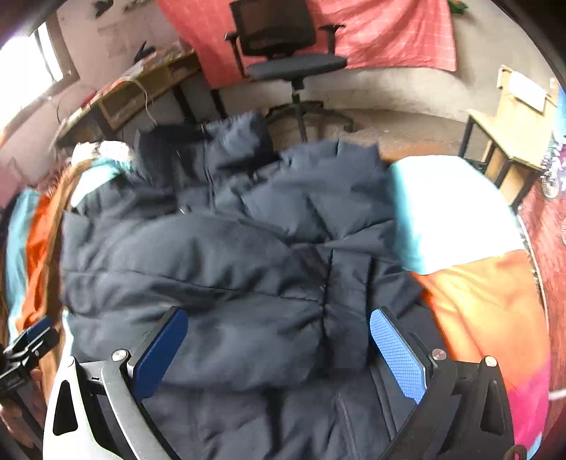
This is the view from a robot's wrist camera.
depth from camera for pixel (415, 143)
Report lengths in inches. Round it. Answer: 41 in.
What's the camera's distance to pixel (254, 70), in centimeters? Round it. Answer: 79 cm.
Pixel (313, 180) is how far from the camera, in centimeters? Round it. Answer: 24 cm.
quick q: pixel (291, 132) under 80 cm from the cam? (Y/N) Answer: N.
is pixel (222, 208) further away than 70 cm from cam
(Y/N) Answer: N.
